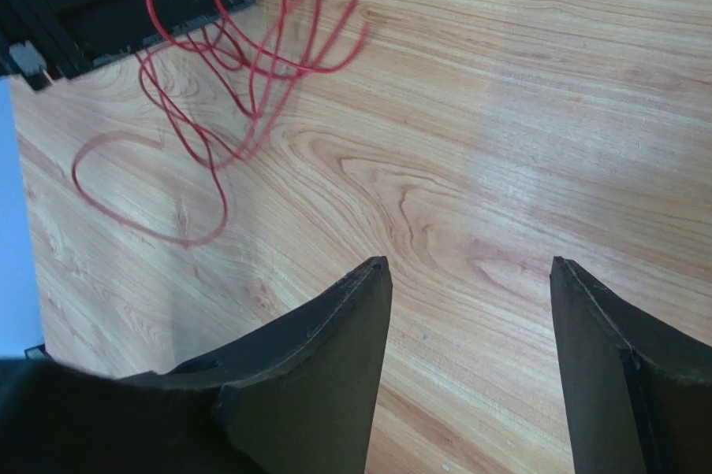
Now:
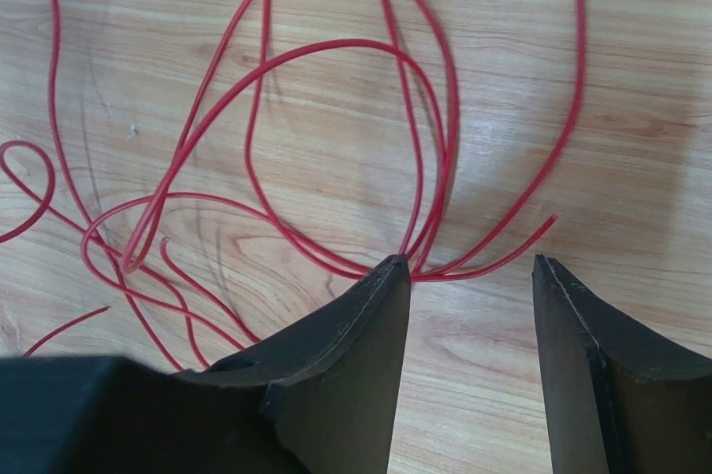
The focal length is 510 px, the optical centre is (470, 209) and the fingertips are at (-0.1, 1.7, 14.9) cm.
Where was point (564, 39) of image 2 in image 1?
[606, 3]
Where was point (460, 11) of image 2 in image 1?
out of view
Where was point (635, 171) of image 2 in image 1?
[655, 122]
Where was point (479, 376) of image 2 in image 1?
[505, 300]
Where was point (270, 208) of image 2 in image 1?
[369, 135]
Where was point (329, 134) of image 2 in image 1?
[418, 75]
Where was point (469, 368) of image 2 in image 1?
[499, 290]
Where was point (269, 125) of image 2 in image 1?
[376, 66]
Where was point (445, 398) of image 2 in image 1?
[477, 316]
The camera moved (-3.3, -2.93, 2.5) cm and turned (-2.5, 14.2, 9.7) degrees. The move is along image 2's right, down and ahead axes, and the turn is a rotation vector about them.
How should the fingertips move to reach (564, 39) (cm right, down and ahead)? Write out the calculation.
Same point in image 1: (606, 3)
Lens distortion: small
With the camera's turn undone = (606, 3) rotated by (2.5, -14.2, -9.7) degrees = (441, -27)
Disparity in x = 441 - 564 = -123 px
Pixels from centre = 441 - 470 = -29 px
Depth = (focal length * move right - pixels from centre * move ahead) / disparity = (510 * (-3.3) - (-29) * 2.5) / (-123) = (-1683 - (-72.5)) / (-123) = -1610.5 / (-123) = 13.1 cm
Right of the camera = (x - centre x) * depth / focal length = (564 - 470) * 13.1 / 510 = 2.4 cm
Down from the camera = (y - centre y) * depth / focal length = (39 - 209) * 13.1 / 510 = -4.4 cm
From the fingertips = (right, down, depth) - fingertips = (2.4, -4.4, 13.1) - (-0.1, 1.7, 14.9) = (2.5, -6.1, -1.8) cm
Is that point where the fingertips would close? no
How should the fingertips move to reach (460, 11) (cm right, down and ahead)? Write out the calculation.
Same point in image 1: out of view, so can't triangulate
Estimated depth ~ 13.8 cm
Right of the camera = (x - centre x) * depth / focal length = (460 - 470) * 13.8 / 510 = -0.3 cm
Down from the camera = (y - centre y) * depth / focal length = (11 - 209) * 13.8 / 510 = -5.4 cm
From the fingertips = (right, down, depth) - fingertips = (-0.3, -5.4, 13.8) - (-0.1, 1.7, 14.9) = (-0.2, -7.1, -1.1) cm
Is that point where the fingertips would close? no
